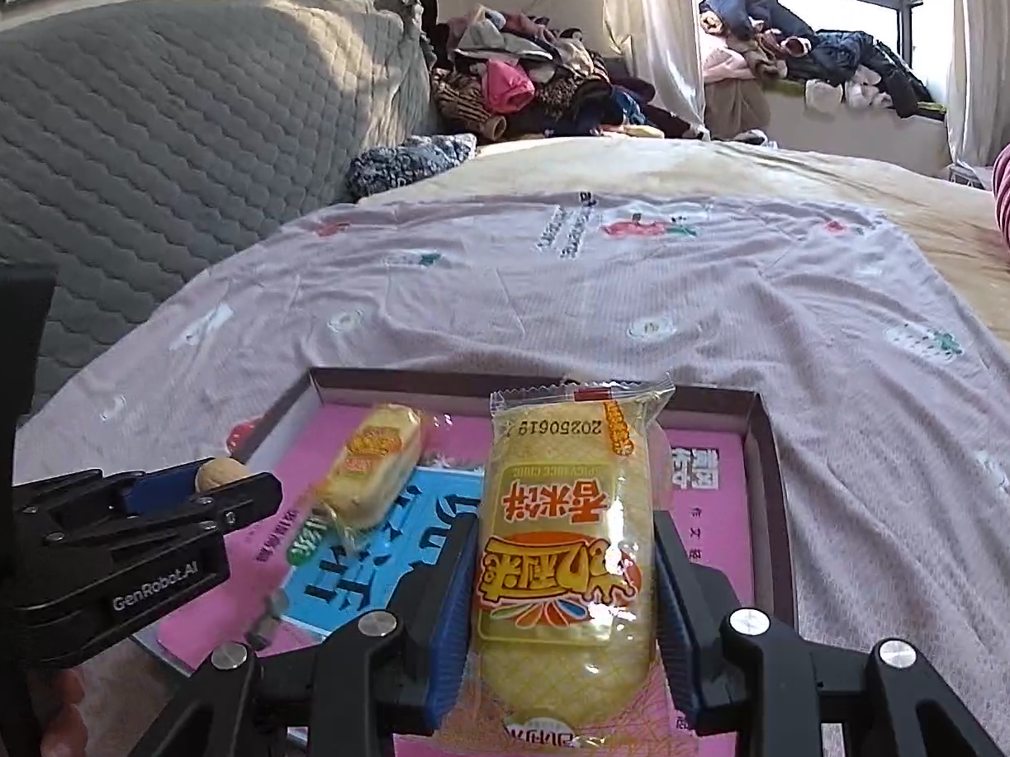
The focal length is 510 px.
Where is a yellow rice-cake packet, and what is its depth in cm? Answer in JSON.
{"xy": [562, 598], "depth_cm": 9.3}
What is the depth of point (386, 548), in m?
0.239
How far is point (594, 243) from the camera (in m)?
0.542
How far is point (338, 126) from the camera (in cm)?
98.2
